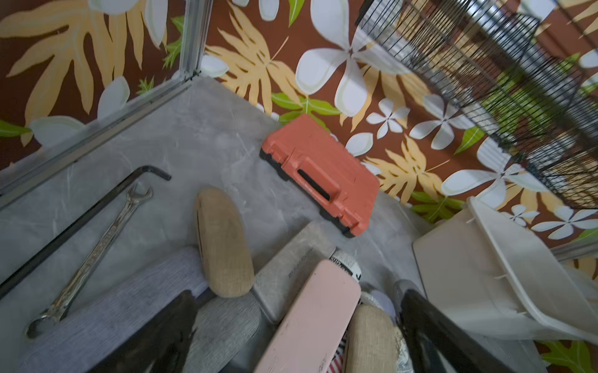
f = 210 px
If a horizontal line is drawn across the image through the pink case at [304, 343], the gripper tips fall above it.
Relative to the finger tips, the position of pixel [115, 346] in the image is lower.
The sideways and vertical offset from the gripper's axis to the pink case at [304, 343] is 0.008 m to the right and 0.181 m down.
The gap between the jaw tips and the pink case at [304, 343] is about 0.198 m.
